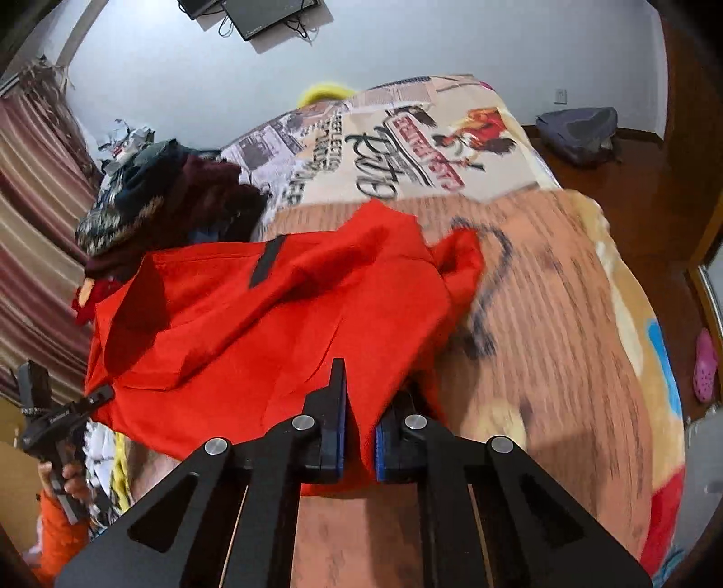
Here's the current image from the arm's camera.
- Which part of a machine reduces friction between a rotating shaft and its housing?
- A bearing
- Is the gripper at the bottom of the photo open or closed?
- It is slightly open, with red fabric between its fingers.
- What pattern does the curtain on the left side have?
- Vertical stripes
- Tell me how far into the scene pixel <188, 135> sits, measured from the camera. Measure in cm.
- 128.6 cm
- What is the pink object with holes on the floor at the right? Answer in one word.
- Shoe
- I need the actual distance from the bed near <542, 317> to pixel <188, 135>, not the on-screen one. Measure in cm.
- 189.8 cm
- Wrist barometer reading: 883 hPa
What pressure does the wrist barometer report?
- 883 hPa
